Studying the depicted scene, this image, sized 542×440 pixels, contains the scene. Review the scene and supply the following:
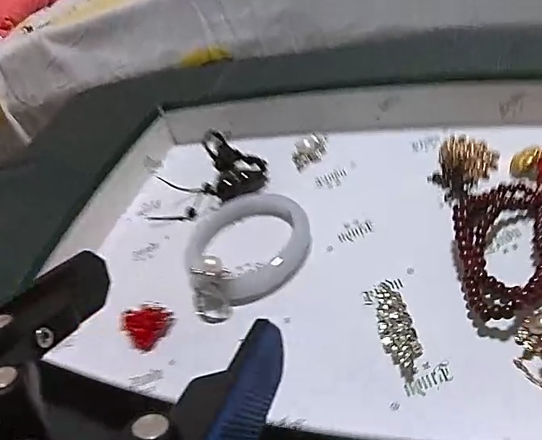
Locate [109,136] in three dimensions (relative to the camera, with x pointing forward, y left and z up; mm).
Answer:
(478, 168, 80)

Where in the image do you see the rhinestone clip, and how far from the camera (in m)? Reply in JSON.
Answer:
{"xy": [398, 334], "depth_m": 0.192}

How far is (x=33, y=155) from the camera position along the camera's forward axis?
523 mm

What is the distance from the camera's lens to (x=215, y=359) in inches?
8.53

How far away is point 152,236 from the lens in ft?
0.99

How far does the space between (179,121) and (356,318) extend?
22.1 cm

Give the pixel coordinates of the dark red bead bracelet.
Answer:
[512, 253]

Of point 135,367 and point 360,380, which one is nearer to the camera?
point 360,380

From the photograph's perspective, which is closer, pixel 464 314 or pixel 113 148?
pixel 464 314

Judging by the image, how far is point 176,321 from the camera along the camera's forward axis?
0.791ft

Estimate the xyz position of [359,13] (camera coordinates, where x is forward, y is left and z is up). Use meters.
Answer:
(0.478, -0.083, 0.215)

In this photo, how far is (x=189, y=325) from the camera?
0.24m

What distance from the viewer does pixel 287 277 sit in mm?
234

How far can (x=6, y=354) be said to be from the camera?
10.1cm

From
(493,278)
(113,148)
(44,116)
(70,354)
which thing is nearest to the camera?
(493,278)

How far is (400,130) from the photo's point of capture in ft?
0.95

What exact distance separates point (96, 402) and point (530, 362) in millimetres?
197

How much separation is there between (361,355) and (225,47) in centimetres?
46.7

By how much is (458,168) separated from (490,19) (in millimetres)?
268
